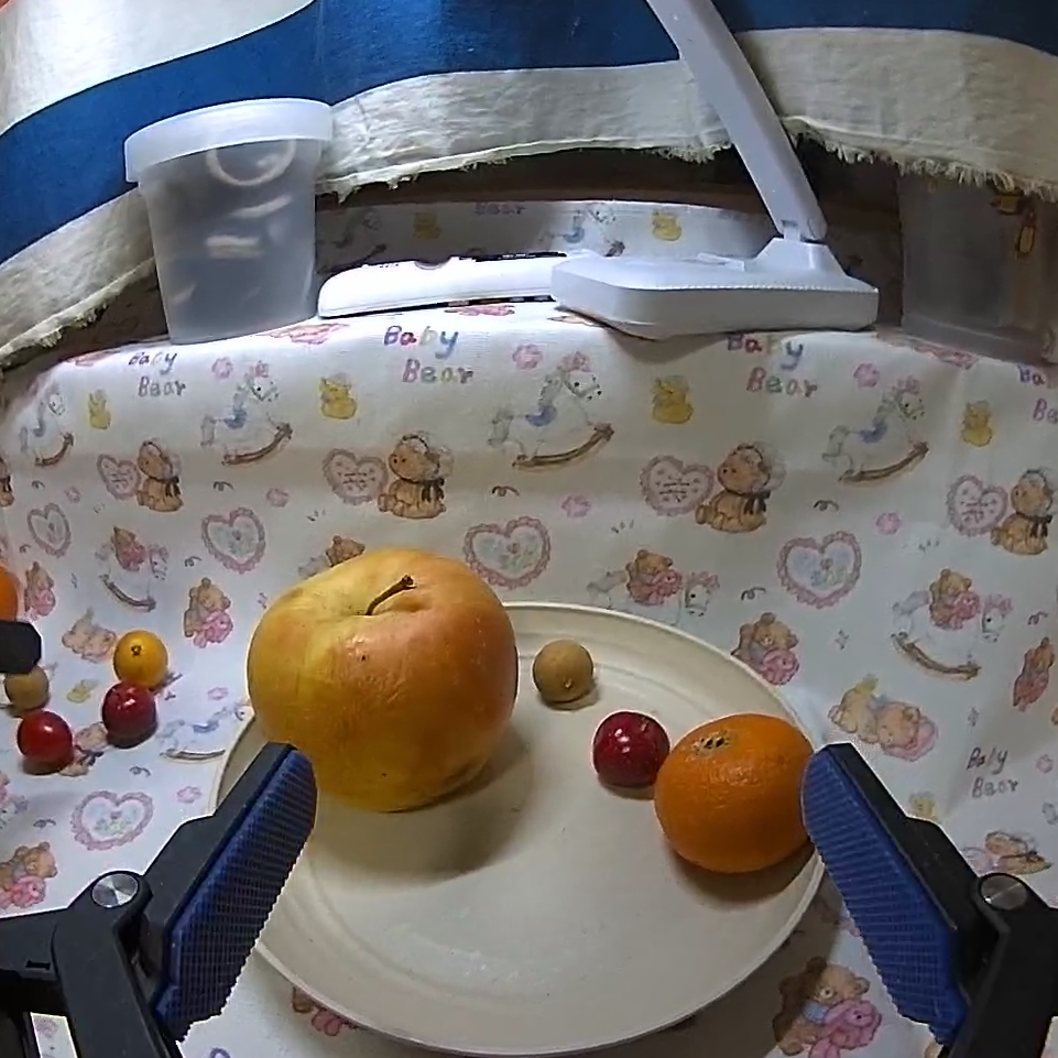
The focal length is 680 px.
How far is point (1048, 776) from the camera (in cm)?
24.3
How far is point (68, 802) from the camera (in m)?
0.198
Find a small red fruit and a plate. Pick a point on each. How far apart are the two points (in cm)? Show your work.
Small red fruit: at (629, 749), depth ≈ 21.5 cm
Plate: at (515, 967), depth ≈ 15.7 cm
Gap across the image ≈ 5.8 cm
Depth gap = 21.5 − 15.7 = 5.8 cm
Straight-line distance = √(gap across the image² + depth gap²) = √(5.8² + 5.8²) = 8.2 cm
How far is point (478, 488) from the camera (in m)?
0.267
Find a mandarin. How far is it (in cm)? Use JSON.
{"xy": [730, 791], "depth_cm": 17.1}
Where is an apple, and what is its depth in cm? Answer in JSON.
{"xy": [381, 680], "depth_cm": 17.0}
